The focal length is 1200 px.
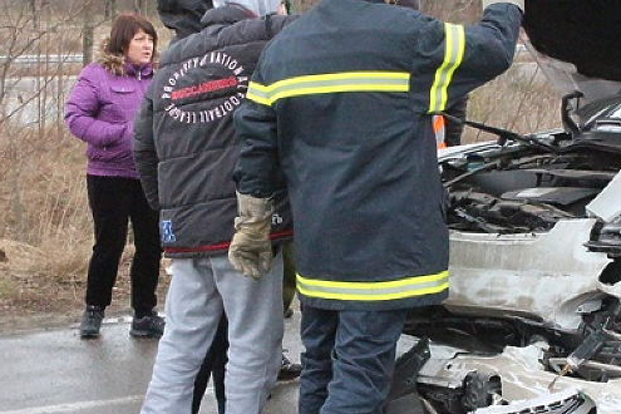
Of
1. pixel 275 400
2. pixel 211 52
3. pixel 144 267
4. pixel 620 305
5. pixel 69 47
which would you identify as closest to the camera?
pixel 620 305

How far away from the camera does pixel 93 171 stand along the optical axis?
6.85 meters

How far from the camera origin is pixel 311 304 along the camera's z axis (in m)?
3.89

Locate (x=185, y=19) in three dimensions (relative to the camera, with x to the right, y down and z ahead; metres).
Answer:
(-0.50, -0.76, 4.91)

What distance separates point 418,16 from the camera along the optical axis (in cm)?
372

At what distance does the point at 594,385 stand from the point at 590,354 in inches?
5.7

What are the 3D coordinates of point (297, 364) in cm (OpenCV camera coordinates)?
(-7, 83, 630)

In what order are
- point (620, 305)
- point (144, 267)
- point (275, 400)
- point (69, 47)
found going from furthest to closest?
point (69, 47)
point (144, 267)
point (275, 400)
point (620, 305)

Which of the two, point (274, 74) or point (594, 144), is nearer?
point (274, 74)

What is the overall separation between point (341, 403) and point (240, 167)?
34.4 inches

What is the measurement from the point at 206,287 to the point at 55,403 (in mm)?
1485

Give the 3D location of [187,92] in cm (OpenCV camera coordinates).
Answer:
(-45, -42, 444)

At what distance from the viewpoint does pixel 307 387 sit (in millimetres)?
4057

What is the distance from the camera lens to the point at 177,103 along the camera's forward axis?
14.7 feet

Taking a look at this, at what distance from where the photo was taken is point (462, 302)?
163 inches

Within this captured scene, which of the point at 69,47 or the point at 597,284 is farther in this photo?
the point at 69,47

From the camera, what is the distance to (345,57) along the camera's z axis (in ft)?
12.3

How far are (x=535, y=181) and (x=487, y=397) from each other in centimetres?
111

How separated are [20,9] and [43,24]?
0.74ft

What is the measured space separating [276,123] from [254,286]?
0.77 metres

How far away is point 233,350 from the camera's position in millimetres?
4485

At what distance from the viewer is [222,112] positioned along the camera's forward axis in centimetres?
437

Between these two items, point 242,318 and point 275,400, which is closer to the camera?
point 242,318
